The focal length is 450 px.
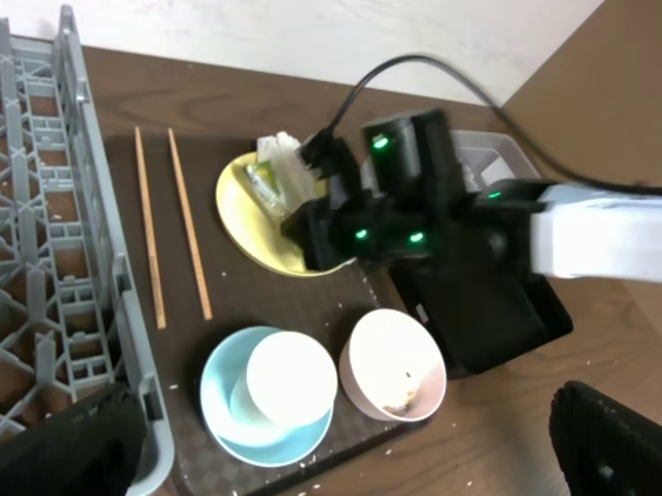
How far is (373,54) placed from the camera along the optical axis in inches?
30.06

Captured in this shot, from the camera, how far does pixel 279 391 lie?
34.6cm

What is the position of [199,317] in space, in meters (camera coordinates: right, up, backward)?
(-0.128, -0.068, -0.438)

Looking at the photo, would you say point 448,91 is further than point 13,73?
Yes

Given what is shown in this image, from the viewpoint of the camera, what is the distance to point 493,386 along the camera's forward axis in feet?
1.875

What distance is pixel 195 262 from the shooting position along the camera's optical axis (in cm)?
46.1

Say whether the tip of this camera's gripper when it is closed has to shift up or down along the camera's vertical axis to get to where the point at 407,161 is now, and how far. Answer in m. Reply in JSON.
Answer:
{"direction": "up", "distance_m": 0.102}

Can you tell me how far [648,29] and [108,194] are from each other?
0.978 metres

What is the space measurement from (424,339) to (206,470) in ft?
0.865

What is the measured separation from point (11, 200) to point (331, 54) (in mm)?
515

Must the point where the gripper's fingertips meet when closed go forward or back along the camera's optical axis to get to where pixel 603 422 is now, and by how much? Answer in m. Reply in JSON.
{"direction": "back", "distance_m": 0.019}

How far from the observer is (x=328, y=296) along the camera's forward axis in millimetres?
525

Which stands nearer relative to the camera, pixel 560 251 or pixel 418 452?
pixel 560 251

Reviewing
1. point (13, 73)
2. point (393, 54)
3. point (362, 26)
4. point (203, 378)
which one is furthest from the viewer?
point (393, 54)

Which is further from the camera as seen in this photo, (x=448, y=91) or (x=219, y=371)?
(x=448, y=91)

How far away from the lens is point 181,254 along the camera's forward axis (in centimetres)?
46.5

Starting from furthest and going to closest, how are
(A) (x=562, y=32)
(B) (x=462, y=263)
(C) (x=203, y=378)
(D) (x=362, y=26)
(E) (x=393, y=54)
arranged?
(A) (x=562, y=32) > (E) (x=393, y=54) > (D) (x=362, y=26) > (C) (x=203, y=378) > (B) (x=462, y=263)

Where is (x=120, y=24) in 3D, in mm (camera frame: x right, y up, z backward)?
(-262, 279, -559)

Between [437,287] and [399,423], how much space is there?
209 millimetres

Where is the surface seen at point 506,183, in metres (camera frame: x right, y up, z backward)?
(0.139, 0.051, -0.352)

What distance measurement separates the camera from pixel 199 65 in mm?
643

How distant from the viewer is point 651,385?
74.3cm

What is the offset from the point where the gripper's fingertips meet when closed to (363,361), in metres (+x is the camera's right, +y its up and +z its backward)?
(0.034, -0.091, -0.396)

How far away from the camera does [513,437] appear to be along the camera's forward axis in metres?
0.542

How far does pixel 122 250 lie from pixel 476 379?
44.2cm

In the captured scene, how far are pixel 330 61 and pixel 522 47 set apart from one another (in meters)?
0.440

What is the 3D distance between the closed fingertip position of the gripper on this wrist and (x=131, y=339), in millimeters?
257
